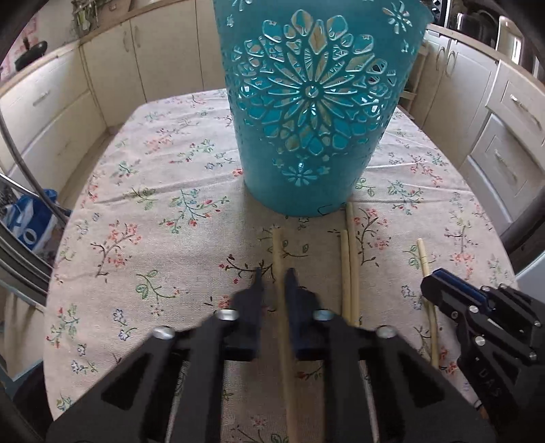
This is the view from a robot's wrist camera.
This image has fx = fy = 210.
Is point x=384, y=142 at less than 20 inches from the camera? Yes
Find the depth of point x=160, y=231. [inches] 5.8 inches
Give the depth of point x=391, y=297 relative to the camera. [inches] 4.8 inches
